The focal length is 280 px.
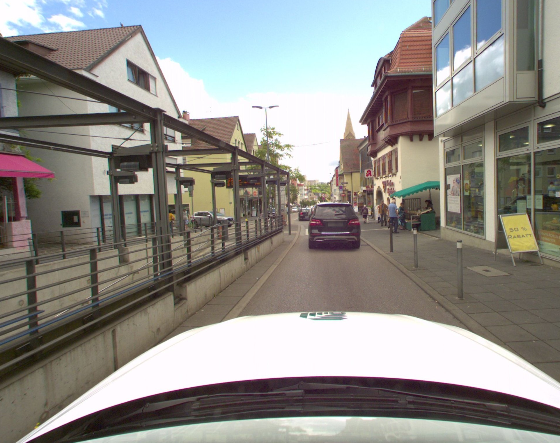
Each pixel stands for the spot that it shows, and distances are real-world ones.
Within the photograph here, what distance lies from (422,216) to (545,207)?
8.51 metres

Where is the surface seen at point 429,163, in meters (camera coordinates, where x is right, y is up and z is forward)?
(9.17, 3.48, 15.93)

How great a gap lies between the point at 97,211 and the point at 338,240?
1331cm

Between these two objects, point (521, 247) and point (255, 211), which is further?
point (255, 211)

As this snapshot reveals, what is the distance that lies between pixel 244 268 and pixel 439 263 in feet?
15.5

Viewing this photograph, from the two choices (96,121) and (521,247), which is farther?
(521,247)

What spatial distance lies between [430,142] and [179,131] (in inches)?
628

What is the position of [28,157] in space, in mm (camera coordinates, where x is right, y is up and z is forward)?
(-9836, 2573, 12687)

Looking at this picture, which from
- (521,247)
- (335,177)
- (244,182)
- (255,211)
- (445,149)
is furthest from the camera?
(335,177)

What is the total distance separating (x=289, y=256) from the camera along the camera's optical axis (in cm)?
886

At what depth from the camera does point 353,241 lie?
10105 millimetres

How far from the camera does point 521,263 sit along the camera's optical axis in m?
5.67

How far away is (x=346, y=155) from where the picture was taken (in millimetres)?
53113

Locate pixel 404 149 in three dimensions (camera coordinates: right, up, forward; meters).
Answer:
(7.62, 4.31, 16.07)

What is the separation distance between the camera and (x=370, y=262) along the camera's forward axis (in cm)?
745

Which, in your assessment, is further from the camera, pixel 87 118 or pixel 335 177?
pixel 335 177

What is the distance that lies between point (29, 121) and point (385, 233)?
13597 mm

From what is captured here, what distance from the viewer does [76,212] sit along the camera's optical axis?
52.5 ft

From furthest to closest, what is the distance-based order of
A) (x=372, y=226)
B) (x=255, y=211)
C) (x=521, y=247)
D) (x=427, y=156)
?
(x=255, y=211) → (x=372, y=226) → (x=427, y=156) → (x=521, y=247)

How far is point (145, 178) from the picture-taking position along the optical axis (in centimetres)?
1963

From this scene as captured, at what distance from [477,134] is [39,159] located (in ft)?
54.2

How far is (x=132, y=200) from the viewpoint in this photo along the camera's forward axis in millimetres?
19041

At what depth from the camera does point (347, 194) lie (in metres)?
51.7
